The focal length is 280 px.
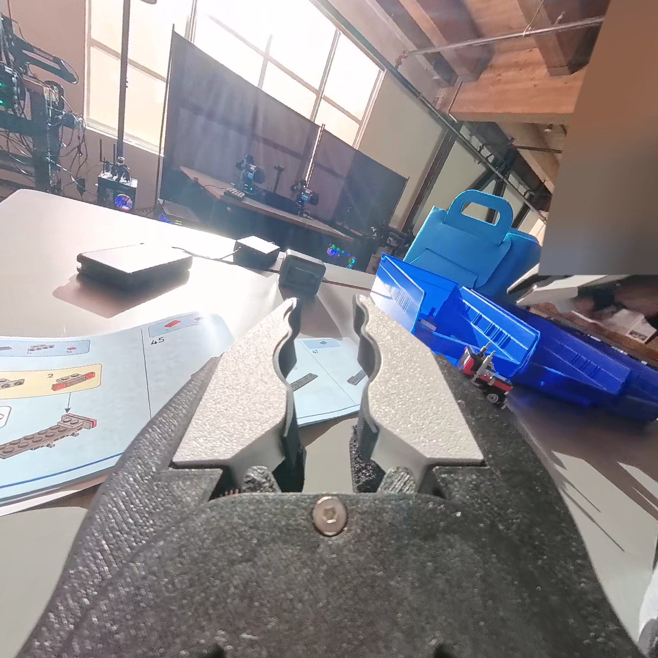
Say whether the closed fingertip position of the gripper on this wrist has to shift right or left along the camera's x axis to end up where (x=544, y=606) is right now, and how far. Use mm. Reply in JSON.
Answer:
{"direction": "right", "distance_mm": 31}

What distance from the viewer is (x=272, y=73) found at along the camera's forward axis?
3247 millimetres

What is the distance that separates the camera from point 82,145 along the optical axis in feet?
8.323

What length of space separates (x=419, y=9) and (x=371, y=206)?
7.134 ft

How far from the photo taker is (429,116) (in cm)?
445.5

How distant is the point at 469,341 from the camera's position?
1.871 ft

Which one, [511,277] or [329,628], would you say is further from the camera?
[511,277]

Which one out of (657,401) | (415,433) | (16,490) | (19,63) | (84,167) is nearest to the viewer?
(415,433)

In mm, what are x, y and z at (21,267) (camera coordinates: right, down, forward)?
(-300, -60, 269)

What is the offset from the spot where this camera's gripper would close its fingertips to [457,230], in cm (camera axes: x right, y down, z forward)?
(36.6, -26.5, 63.5)

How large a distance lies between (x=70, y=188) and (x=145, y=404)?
331.2cm

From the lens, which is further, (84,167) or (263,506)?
(84,167)

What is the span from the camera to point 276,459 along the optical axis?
2.86 inches

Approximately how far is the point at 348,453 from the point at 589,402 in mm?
579

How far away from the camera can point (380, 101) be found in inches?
155.44

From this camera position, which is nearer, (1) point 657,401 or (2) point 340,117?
(1) point 657,401

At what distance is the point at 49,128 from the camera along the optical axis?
192.4cm

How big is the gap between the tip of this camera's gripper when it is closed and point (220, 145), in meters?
3.752

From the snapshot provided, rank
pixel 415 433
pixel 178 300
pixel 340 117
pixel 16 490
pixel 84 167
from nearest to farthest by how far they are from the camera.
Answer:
1. pixel 415 433
2. pixel 16 490
3. pixel 178 300
4. pixel 84 167
5. pixel 340 117

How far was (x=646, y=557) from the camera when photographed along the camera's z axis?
0.809 feet

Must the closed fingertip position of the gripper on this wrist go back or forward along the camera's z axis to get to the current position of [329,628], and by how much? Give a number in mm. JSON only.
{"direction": "back", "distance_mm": 114}

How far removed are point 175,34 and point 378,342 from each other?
12.459 ft

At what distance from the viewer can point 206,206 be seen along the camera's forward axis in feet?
7.275

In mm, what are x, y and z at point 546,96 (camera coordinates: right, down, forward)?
(2578, -2753, 3273)

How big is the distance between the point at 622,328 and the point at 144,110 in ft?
13.734

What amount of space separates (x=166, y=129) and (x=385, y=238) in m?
2.805

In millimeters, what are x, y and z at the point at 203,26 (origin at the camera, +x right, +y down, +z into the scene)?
(-1253, -3023, 2762)
